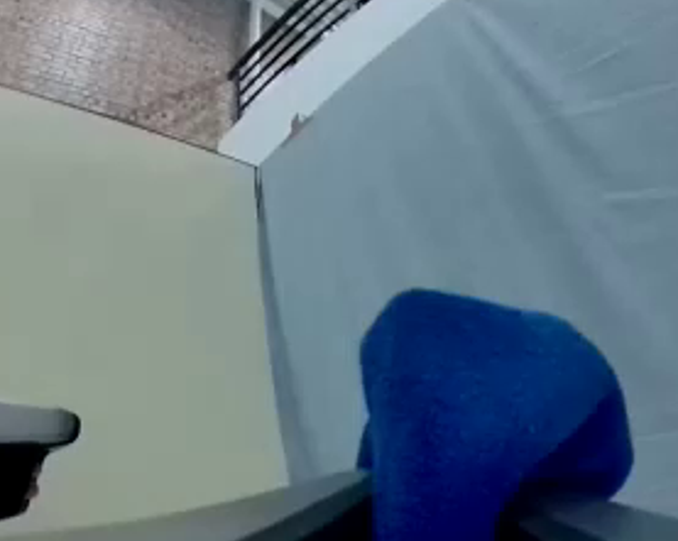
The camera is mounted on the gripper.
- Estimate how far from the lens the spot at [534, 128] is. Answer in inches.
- Maybe 23in.
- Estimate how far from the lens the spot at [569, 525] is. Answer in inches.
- Maybe 2in.
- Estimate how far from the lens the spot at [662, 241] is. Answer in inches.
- Maybe 17in.
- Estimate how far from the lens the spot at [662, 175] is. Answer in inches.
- Maybe 17in.
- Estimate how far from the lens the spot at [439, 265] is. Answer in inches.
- Maybe 29in.
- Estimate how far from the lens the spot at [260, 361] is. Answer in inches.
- Maybe 45in.
